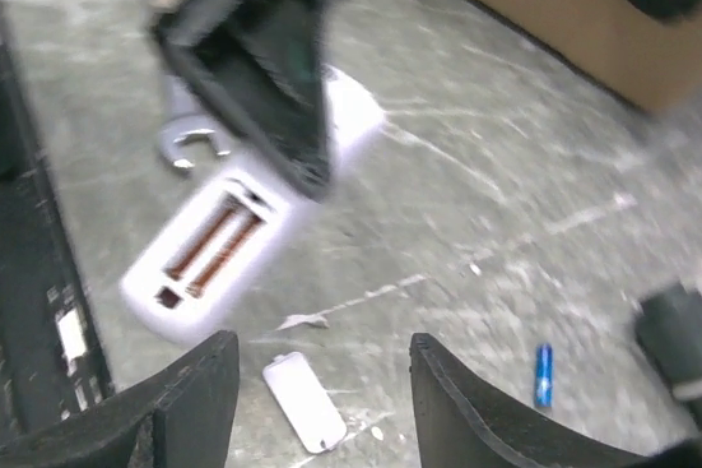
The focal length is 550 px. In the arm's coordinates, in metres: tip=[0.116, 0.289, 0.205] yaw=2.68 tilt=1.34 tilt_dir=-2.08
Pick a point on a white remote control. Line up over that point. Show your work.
White remote control: at (243, 216)
Spot straight below the gripper: (270, 453)
Gap right in the image ~ -0.025 m
Gap up in the image ~ 0.079 m
Image right, in the arm's axes = (cos(yaw), sin(yaw)) = (cos(2.68), sin(2.68)) = (-0.895, 0.445)
Image up, in the arm's axes = (-sin(yaw), cos(yaw)) = (-0.445, -0.895)
Move = gap right * image right + gap up * image up = -0.025 * (-0.895, 0.445) + 0.079 * (-0.445, -0.895) = (-0.013, -0.082) m
New position = tip + move = (0.116, 0.289) + (-0.013, -0.082) = (0.103, 0.207) m
Distance to move = sqrt((-0.013)**2 + (-0.082)**2) = 0.083 m
Lined up before moving (within 0.02 m)? 0.083 >= 0.02, so no
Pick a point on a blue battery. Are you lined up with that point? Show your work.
Blue battery: at (544, 353)
Spot straight below the gripper: (270, 453)
Gap right in the image ~ 0.184 m
Gap up in the image ~ 0.071 m
Image right, in the arm's axes = (cos(yaw), sin(yaw)) = (cos(2.68), sin(2.68)) = (-0.895, 0.445)
Image up, in the arm's axes = (-sin(yaw), cos(yaw)) = (-0.445, -0.895)
Move = gap right * image right + gap up * image up = 0.184 * (-0.895, 0.445) + 0.071 * (-0.445, -0.895) = (-0.196, 0.018) m
New position = tip + move = (0.116, 0.289) + (-0.196, 0.018) = (-0.080, 0.307) m
Distance to move = sqrt((-0.196)**2 + 0.018**2) = 0.197 m
Lined up (within 0.02 m)? 0.197 >= 0.02, so no
